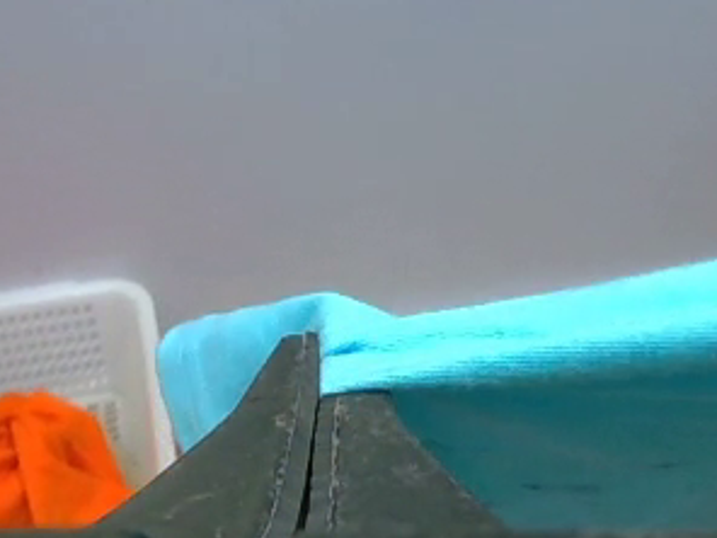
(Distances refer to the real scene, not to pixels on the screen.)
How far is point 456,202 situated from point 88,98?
1.073 feet

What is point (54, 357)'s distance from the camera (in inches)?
32.21

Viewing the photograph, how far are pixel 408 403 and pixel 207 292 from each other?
0.73m

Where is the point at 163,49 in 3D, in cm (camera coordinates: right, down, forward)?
(-14.0, -15.8, 68.1)

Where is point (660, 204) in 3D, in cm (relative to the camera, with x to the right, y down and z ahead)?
(28.8, -6.1, 90.1)

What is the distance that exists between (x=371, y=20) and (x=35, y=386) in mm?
429

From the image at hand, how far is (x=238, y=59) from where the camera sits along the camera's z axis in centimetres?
69.9

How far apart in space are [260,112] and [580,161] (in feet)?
0.97

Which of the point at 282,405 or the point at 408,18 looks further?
the point at 408,18

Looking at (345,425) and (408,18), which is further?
(408,18)

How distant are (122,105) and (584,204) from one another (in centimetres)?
42.8

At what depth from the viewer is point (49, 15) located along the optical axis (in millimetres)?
644

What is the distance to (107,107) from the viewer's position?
701 mm

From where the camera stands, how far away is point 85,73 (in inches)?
26.67

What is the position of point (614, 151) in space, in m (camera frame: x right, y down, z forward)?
(0.229, -0.105, 0.844)

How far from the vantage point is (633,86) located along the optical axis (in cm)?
80.2

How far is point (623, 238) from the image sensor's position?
919mm

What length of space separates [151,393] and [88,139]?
0.20m

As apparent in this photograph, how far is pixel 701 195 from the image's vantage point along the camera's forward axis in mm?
907

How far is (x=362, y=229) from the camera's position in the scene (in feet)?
2.74
